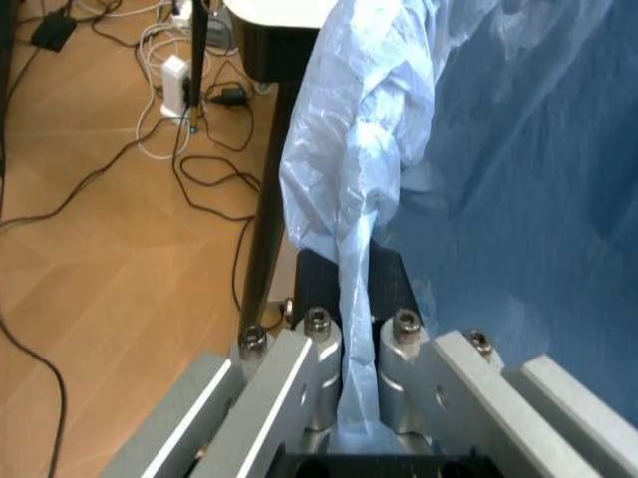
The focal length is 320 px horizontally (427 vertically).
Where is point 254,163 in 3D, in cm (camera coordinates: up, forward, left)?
(21.6, 120.7, 23.6)

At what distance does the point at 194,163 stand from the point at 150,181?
154 millimetres

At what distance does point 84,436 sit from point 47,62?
1050mm

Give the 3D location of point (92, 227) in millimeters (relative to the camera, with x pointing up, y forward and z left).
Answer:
(29, 937, 663)

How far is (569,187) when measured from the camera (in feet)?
0.571

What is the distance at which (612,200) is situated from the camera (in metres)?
0.166

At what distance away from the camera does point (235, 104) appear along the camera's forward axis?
1.323 meters

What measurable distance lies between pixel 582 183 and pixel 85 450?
928mm

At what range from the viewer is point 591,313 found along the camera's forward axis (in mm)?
182

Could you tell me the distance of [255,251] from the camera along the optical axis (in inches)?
19.57

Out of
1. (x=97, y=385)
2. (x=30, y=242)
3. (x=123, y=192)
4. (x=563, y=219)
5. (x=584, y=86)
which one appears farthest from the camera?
(x=123, y=192)

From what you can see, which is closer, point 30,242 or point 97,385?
point 97,385

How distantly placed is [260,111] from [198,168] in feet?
1.161

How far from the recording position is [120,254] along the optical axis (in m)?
0.921

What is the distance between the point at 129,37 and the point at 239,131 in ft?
1.940

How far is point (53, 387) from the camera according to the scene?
742 millimetres

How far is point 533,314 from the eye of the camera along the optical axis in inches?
7.69

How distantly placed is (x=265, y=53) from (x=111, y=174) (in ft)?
3.292

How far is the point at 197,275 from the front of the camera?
3.134 ft

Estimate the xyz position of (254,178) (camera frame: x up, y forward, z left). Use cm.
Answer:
(16.9, 117.2, 22.9)

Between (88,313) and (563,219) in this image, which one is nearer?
(563,219)

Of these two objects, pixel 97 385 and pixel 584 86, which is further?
pixel 97 385

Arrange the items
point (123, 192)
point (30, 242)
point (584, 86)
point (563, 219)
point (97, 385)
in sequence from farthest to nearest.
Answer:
1. point (123, 192)
2. point (30, 242)
3. point (97, 385)
4. point (563, 219)
5. point (584, 86)
